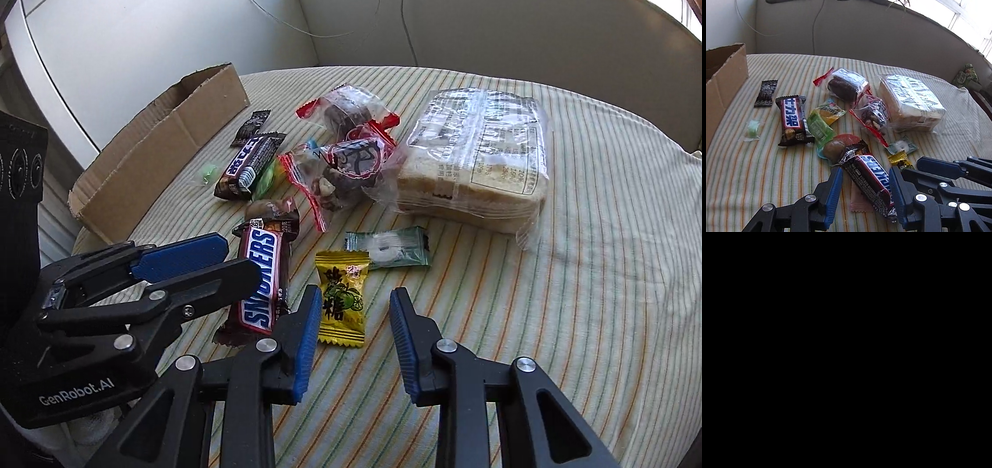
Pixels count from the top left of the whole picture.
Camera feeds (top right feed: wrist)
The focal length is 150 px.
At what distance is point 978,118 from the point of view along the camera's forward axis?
0.944 ft

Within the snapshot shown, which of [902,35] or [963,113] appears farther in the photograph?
[902,35]

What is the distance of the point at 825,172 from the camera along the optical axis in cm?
13.5

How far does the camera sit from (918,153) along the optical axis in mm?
176

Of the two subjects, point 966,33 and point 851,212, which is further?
point 966,33

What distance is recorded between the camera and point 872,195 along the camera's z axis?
0.11 m

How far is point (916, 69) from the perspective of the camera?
2.432 feet

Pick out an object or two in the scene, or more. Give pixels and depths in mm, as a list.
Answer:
- striped tablecloth [749, 177]: 111 mm

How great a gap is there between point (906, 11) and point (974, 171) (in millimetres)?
687

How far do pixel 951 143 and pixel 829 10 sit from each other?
0.63m

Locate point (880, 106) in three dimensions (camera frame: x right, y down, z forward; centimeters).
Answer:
(3.7, -1.2, 17.6)

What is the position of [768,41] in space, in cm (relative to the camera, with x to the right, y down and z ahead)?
(-38.0, -35.5, 55.5)

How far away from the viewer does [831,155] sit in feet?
0.46

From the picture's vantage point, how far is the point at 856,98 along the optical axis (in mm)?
200

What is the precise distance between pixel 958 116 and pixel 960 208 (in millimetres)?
294

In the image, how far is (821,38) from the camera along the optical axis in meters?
0.59

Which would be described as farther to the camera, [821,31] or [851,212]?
[821,31]

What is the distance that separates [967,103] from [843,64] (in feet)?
1.19
